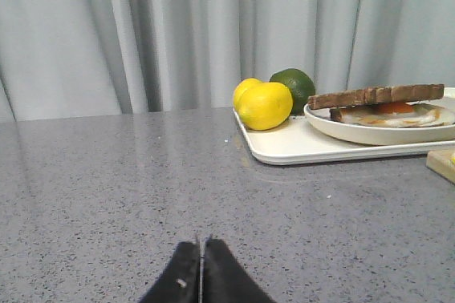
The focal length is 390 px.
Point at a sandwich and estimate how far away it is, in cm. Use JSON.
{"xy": [359, 100], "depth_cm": 43.7}
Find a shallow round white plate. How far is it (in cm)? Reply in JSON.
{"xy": [352, 132], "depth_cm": 43.8}
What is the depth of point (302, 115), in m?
0.60
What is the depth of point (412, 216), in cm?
30.4
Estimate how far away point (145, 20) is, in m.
0.68
